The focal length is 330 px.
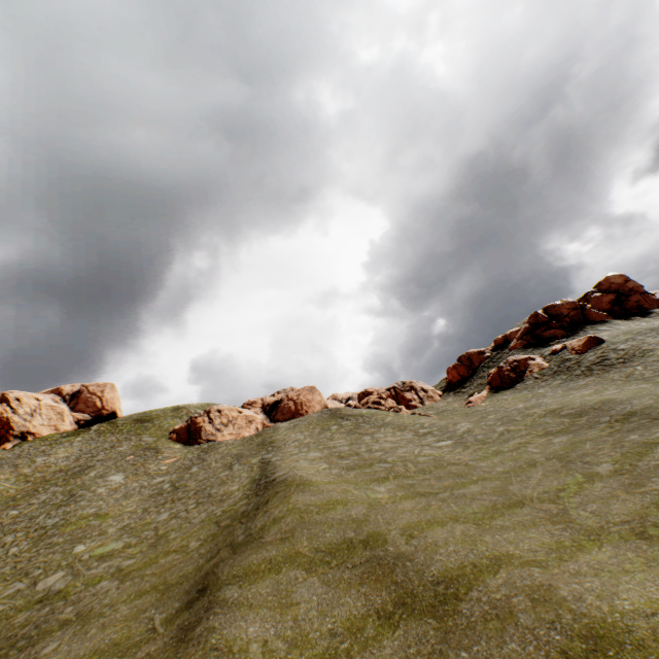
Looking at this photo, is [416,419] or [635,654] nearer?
[635,654]

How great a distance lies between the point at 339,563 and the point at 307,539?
73.9 inches

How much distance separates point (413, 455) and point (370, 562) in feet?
39.7

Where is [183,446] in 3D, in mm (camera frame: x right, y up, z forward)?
(-20962, -16814, 47406)

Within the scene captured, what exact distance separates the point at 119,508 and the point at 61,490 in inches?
444

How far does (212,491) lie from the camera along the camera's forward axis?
25.2 m

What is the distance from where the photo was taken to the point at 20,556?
70.2ft

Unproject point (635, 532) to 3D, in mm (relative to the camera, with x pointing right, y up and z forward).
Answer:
(8498, -5641, 9141)

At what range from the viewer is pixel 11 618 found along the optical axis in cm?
1517

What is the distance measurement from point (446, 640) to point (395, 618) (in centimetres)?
151

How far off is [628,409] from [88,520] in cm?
3687

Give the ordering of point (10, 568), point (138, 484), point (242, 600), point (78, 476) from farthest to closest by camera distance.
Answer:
point (78, 476) → point (138, 484) → point (10, 568) → point (242, 600)

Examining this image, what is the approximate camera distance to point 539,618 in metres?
7.09

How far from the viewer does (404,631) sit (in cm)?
807

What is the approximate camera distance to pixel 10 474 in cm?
4053

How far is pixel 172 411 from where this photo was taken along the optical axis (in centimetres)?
6875

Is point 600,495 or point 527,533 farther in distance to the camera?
point 600,495

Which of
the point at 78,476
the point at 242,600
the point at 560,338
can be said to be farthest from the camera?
the point at 560,338

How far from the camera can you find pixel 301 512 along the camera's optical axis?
14.8 meters

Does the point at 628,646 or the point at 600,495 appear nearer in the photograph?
the point at 628,646

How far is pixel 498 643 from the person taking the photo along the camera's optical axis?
22.8 feet

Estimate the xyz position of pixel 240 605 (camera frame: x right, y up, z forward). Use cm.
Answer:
(-271, -842, 1004)

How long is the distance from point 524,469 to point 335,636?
11746 mm
